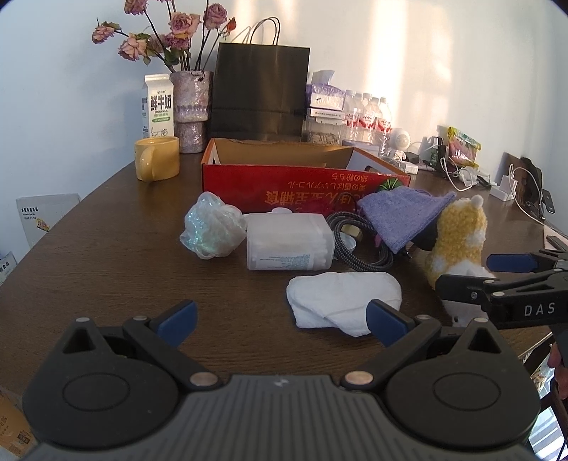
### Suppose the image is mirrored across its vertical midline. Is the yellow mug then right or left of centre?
Right.

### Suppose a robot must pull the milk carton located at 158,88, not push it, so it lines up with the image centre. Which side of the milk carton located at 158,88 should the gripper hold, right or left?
Right.

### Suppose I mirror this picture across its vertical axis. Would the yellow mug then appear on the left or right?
Right.

